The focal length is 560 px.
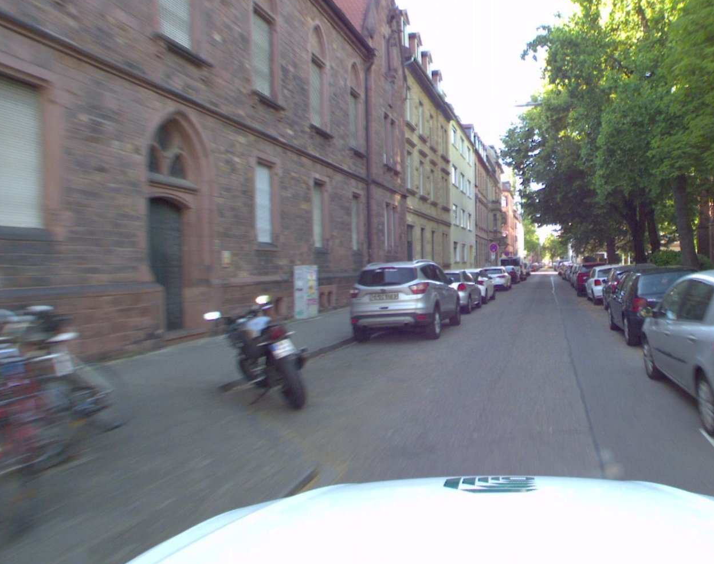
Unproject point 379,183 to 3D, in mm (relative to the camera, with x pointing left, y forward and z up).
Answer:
(-1015, 21849, 3790)

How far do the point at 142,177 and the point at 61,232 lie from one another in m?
1.89

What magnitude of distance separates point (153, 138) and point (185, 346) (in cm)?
377

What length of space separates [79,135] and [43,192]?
951 mm

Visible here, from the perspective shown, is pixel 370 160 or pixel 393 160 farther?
pixel 393 160

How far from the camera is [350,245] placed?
19.8m

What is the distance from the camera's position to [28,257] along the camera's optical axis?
8.59 m

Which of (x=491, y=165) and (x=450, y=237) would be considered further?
(x=491, y=165)

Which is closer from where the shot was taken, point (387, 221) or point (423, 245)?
point (387, 221)

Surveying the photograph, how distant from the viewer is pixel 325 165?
1767 centimetres

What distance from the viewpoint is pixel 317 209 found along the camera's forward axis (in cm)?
1774

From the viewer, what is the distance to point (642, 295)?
919 centimetres

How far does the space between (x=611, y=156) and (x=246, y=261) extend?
11644 mm

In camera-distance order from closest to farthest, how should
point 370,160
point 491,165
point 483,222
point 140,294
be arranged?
point 140,294
point 370,160
point 483,222
point 491,165

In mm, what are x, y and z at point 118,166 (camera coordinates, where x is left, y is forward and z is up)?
(3656, 9995, 1857)

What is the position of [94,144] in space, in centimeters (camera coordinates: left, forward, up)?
(383, 953, 210)

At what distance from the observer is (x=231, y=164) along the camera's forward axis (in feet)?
42.5

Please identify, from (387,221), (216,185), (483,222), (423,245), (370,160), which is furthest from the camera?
(483,222)

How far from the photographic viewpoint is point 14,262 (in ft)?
27.4

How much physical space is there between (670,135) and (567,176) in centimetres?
1834

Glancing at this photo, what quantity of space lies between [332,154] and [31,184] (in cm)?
1054

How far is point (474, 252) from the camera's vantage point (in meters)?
48.7

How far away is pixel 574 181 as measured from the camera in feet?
102
